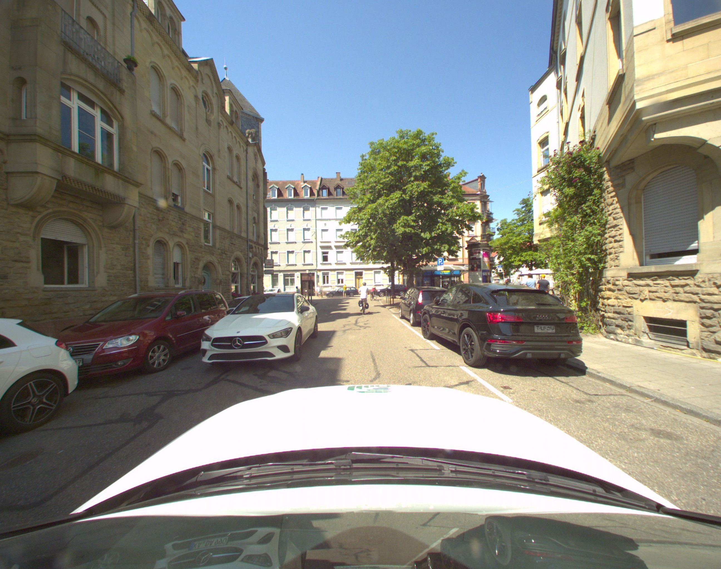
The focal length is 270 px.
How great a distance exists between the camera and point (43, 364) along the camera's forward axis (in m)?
3.33

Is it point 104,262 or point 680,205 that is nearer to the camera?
point 680,205

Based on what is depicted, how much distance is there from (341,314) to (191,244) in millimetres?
8619

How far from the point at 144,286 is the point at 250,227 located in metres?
11.6

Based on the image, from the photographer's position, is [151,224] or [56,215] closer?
[56,215]

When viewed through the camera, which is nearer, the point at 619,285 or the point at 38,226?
the point at 619,285

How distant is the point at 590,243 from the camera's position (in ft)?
23.9

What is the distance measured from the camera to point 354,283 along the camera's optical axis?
4371cm

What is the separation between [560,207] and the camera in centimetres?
985

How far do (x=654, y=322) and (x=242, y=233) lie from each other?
21.8 meters

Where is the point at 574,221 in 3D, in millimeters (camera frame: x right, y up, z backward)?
(5906, 1727, -7611)

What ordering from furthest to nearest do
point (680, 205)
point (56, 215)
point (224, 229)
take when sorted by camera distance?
point (224, 229) > point (56, 215) > point (680, 205)

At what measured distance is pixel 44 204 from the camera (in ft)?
23.3

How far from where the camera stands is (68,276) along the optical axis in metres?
10.1

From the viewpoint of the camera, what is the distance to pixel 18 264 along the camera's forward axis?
6.82 meters

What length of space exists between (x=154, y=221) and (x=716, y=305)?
667 inches

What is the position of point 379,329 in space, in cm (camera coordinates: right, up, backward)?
(50, -168, -977)

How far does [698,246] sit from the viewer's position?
16.8 feet

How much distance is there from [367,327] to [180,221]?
10628 mm

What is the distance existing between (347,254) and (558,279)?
36893mm

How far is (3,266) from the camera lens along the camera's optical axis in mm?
6541

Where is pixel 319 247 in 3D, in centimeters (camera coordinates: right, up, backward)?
(-747, 567, -4352)

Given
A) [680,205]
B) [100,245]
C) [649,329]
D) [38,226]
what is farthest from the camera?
[100,245]
